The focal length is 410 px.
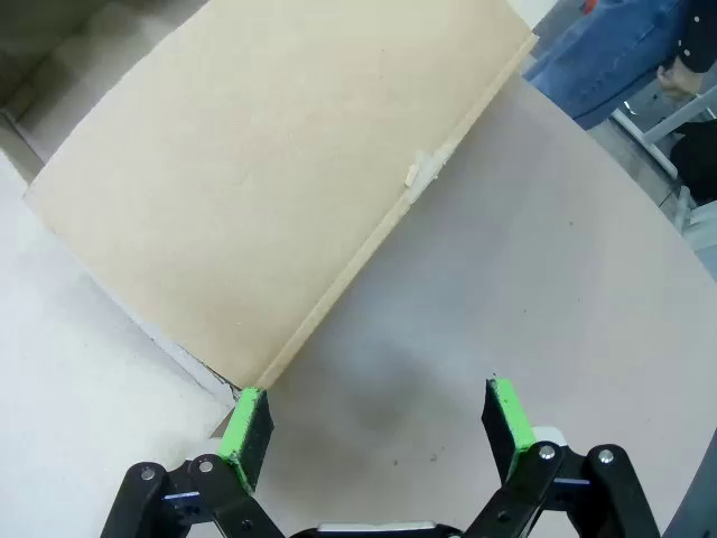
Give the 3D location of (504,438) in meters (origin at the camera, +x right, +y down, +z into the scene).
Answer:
(0.044, 0.048, 0.111)

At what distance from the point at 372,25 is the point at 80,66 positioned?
279 mm

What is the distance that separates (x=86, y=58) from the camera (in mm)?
261

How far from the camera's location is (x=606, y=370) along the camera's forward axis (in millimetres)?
284

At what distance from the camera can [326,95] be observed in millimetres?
154

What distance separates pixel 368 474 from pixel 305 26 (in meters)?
0.26

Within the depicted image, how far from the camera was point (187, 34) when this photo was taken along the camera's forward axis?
0.433ft

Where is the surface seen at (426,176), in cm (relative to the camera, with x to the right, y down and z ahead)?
(2.9, -4.5, 17.1)

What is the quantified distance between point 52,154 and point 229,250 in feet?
0.78

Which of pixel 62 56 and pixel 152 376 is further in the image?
pixel 62 56

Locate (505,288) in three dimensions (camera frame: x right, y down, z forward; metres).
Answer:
(0.106, 0.007, 0.281)

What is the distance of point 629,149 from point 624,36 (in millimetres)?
1085

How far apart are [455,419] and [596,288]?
159 mm

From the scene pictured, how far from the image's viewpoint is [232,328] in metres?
0.14

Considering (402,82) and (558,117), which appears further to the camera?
(558,117)

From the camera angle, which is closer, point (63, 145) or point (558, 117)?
point (63, 145)

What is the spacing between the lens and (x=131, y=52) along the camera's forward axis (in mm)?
267

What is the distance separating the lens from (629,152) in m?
1.40

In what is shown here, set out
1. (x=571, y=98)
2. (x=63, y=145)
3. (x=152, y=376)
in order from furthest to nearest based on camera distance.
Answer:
(x=571, y=98) → (x=152, y=376) → (x=63, y=145)

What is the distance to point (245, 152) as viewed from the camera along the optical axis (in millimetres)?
144

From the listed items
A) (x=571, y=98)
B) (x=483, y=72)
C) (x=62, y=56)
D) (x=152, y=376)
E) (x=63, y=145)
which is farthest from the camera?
(x=571, y=98)

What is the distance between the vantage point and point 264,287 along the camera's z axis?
0.488ft

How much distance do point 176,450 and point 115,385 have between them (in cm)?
3.6
